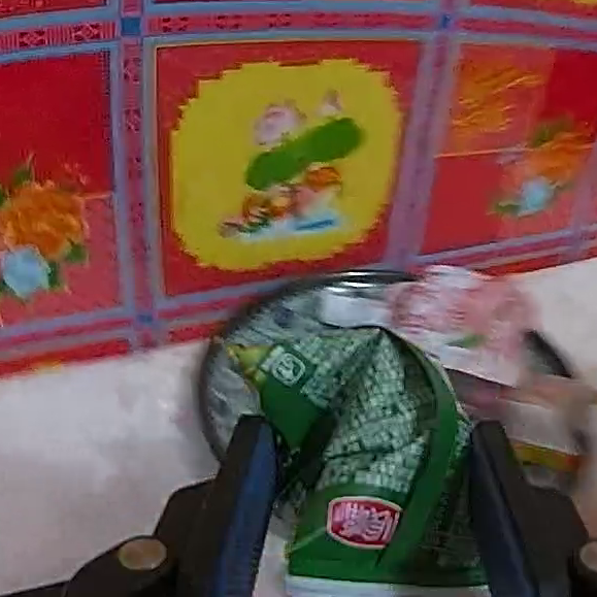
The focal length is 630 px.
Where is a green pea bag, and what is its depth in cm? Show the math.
Pixel: (370, 422)
Edge pixels: (282, 480), (464, 454)
Apparent span = √((464 − 282)² + (480 − 454)²) = 184 px
True span ≈ 3.3 cm
Depth = focal length × true span / apparent span = 630 × 3.3 / 184 = 11.3 cm
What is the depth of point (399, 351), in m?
0.12
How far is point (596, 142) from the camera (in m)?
0.39
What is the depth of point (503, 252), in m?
0.40
